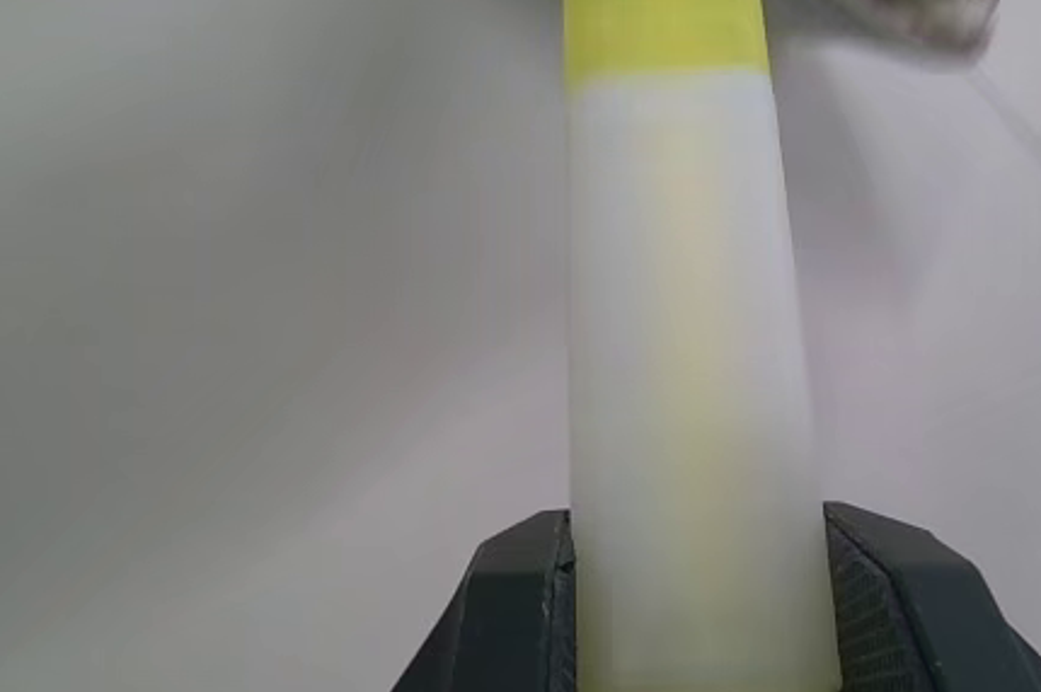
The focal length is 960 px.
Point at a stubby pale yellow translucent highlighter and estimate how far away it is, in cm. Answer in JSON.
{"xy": [700, 545], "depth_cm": 8.7}
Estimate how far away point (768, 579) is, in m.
0.085
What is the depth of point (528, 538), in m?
0.087
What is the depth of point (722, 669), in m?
0.083
